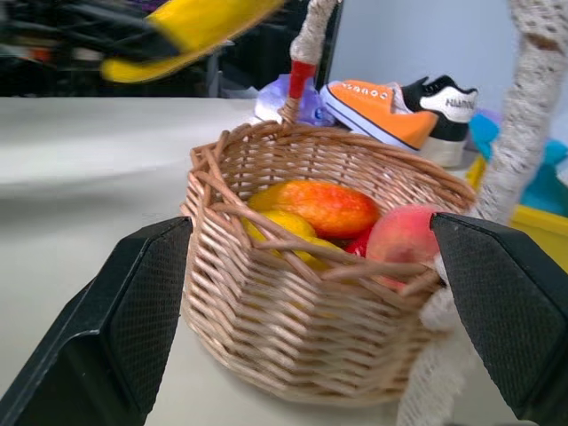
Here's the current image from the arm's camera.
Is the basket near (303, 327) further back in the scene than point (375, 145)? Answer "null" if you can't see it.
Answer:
no
